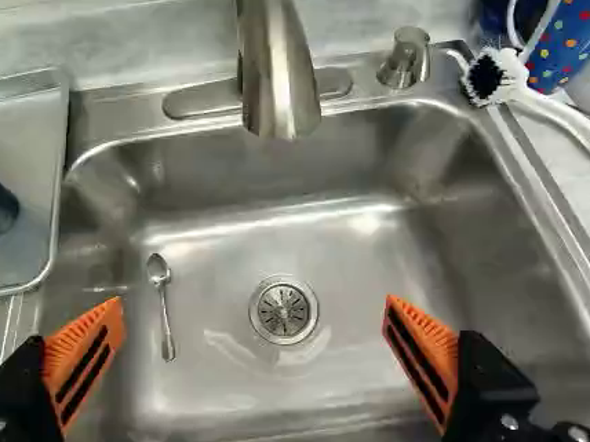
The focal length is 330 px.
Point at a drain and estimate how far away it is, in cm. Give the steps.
Pixel: (286, 311)
Edge pixels: (252, 302), (316, 323)
Span in the image = √((316 − 252)² + (323 − 302)²) = 67 px
Physical span ≈ 10.9 cm
Distance = focal length × physical span / span in the image = 330 × 10.9 / 67 = 53.7 cm
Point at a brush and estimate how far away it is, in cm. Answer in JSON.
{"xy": [582, 132], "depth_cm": 38.2}
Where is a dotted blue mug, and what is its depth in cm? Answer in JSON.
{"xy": [587, 24], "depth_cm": 33.4}
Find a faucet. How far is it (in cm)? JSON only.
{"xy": [279, 65], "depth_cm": 19.6}
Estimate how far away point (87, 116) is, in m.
0.45
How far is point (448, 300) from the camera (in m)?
0.50
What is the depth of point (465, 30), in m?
0.48
